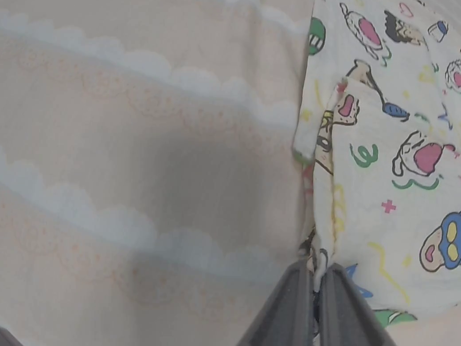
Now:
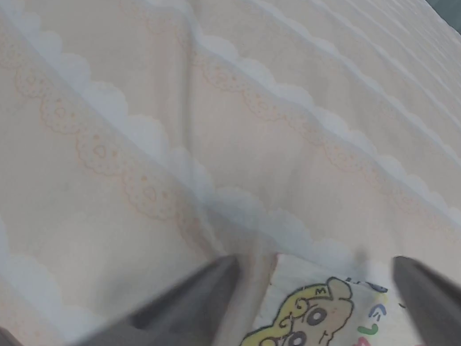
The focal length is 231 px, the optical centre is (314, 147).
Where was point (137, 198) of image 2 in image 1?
out of view
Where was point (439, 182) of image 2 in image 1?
out of view
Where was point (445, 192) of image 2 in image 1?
out of view
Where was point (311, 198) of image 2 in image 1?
out of view
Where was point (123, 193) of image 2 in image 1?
out of view
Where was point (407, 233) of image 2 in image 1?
out of view
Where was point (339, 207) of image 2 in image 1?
out of view
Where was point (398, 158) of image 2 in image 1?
out of view
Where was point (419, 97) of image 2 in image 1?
out of view
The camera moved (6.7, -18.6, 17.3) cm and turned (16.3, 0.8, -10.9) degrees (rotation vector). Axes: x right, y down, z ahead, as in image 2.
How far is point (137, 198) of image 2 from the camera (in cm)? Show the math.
Match in image 1: out of view, so can't triangulate
Depth by eye ≈ 7.6 cm
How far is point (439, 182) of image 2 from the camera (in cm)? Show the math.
Match in image 1: out of view, so can't triangulate
Depth by eye ≈ 19.3 cm
